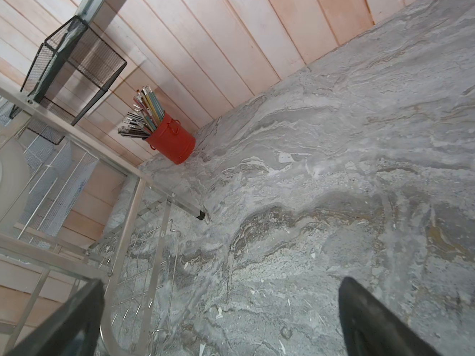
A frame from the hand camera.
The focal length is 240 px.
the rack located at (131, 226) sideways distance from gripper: left 12.2 centimeters
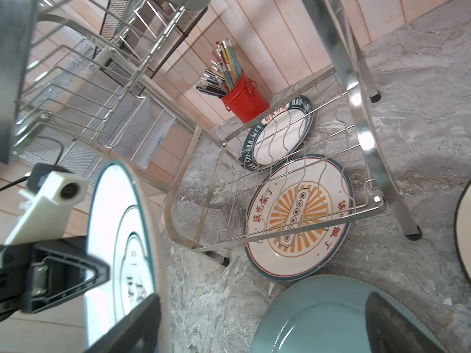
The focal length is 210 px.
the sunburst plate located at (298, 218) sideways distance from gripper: right 6.1 centimeters
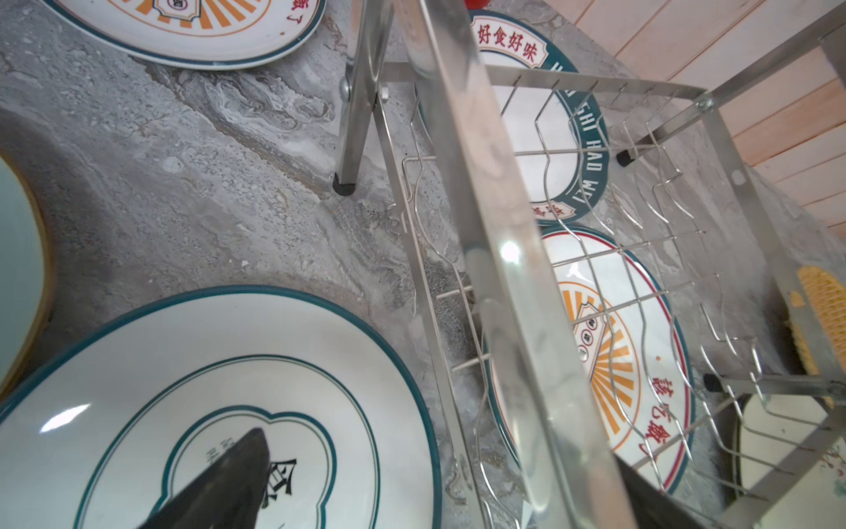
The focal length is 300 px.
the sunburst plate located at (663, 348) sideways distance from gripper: right 21.9 centimeters
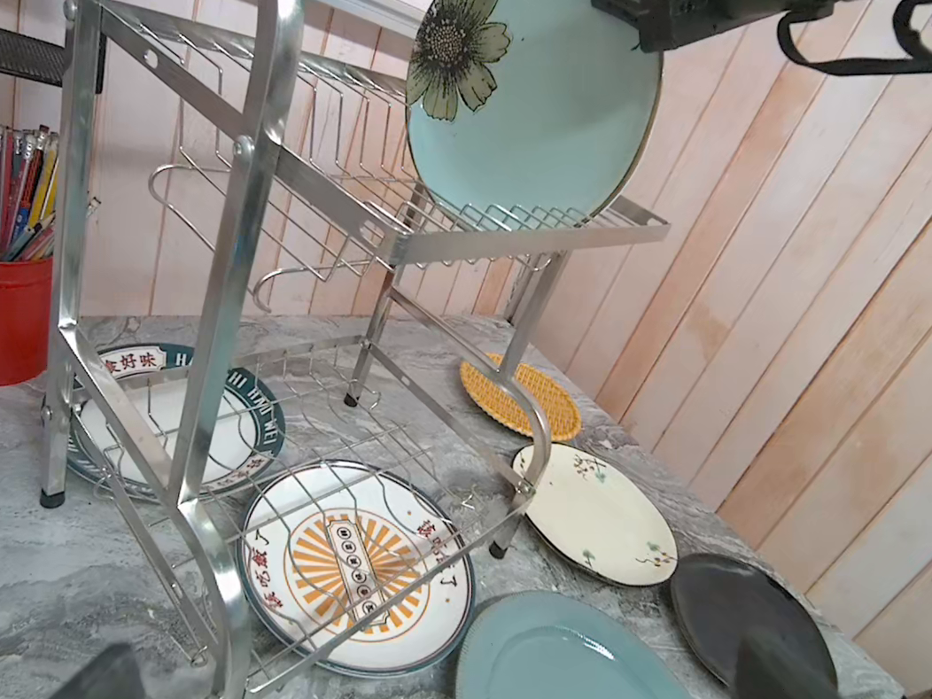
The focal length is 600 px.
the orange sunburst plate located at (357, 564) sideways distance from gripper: left 6.1 centimeters
